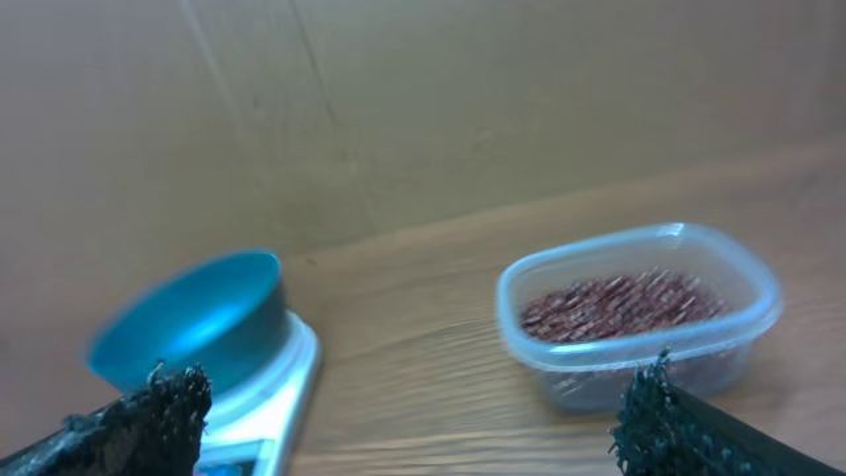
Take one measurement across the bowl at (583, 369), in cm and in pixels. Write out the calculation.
Actual size ≈ 15.4 cm
Edge pixels: (504, 339), (779, 293)
Apparent size = √((779 - 504)² + (339 - 293)²) = 279 px
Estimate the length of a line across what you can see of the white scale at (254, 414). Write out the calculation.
Actual size ≈ 5.9 cm
Edge pixels: (232, 389), (302, 412)
Apparent size = √((302 - 232)² + (412 - 389)²) = 74 px
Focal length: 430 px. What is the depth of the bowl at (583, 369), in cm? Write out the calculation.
Distance from the camera = focal length × actual size / apparent size = 430 × 15.4 / 279 = 23.7 cm
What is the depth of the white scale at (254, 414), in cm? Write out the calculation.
Distance from the camera = focal length × actual size / apparent size = 430 × 5.9 / 74 = 34.3 cm
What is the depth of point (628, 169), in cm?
58.3
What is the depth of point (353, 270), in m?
0.575
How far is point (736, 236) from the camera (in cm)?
40.4
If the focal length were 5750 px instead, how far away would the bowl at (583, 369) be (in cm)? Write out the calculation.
Distance from the camera = focal length × actual size / apparent size = 5750 × 15.4 / 279 = 317.4 cm
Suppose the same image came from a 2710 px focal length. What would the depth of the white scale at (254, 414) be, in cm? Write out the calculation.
Distance from the camera = focal length × actual size / apparent size = 2710 × 5.9 / 74 = 216.1 cm
